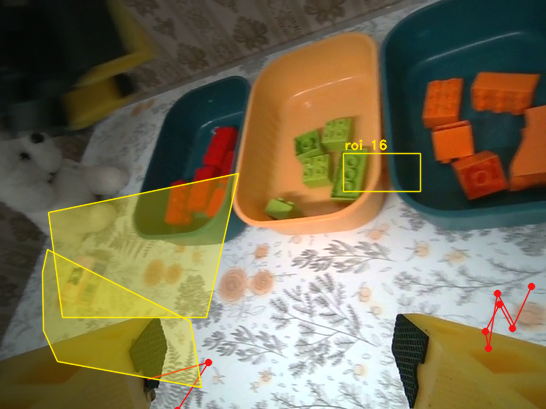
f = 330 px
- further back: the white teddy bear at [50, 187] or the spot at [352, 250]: white teddy bear at [50, 187]
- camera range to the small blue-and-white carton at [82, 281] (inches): 20
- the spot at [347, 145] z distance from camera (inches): 15
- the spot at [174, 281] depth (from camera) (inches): 18
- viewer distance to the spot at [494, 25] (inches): 14
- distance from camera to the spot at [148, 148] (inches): 25
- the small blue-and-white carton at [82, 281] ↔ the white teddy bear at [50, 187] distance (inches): 6
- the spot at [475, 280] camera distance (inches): 11
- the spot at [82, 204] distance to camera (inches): 22
